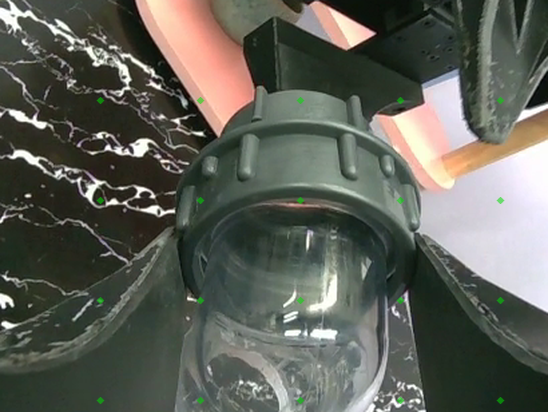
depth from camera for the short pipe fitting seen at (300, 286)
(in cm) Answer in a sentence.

That's 11.9cm.

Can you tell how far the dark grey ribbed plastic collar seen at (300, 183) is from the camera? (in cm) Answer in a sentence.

It's 11.7cm away.

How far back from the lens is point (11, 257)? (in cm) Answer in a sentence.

It's about 35.6cm away.

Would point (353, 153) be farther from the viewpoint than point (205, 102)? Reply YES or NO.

NO

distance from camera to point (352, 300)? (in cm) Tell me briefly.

12.1cm, roughly.

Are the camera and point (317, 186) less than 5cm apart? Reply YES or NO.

NO

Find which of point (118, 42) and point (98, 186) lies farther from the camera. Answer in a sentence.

That's point (118, 42).

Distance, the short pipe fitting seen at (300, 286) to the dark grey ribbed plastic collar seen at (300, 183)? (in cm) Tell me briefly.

Around 2.3cm.

